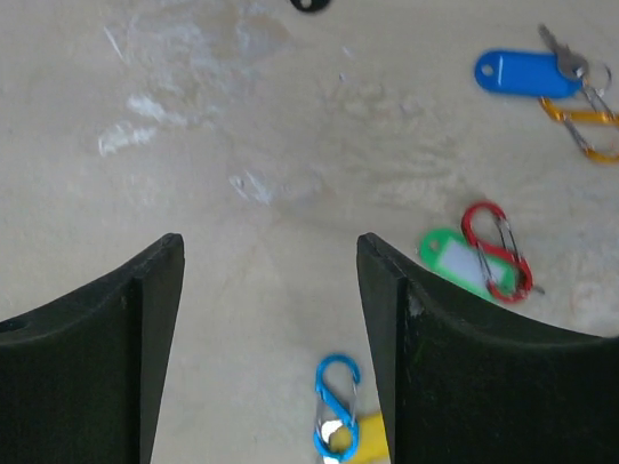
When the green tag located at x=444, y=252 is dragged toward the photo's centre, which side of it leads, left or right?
left
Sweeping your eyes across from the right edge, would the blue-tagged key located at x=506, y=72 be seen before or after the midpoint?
before
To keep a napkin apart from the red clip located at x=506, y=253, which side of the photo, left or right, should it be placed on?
left
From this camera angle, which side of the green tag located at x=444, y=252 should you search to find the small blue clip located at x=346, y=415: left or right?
left
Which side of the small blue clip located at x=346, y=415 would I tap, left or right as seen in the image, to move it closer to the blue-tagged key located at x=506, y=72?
left
